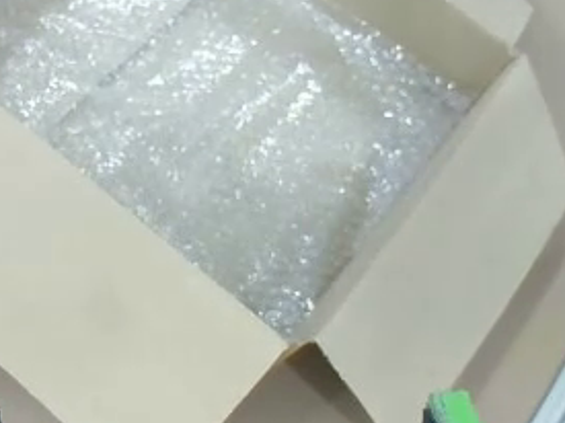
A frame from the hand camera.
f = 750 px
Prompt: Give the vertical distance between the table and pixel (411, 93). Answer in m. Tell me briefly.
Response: It's 0.019 m up.

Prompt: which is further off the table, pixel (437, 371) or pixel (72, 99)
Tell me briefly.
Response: It's pixel (437, 371).

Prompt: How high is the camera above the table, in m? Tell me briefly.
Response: The camera is at 0.483 m.

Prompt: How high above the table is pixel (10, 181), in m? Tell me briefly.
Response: It's 0.084 m up.

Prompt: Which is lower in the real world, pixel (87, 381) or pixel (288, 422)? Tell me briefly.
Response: It's pixel (288, 422).

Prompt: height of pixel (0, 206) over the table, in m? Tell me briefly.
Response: Its height is 0.076 m.

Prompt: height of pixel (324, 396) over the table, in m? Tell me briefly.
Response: It's 0.000 m up.

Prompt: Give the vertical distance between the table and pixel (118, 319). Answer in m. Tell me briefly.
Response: It's 0.074 m up.

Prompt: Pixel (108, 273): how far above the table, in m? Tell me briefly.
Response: Its height is 0.084 m.

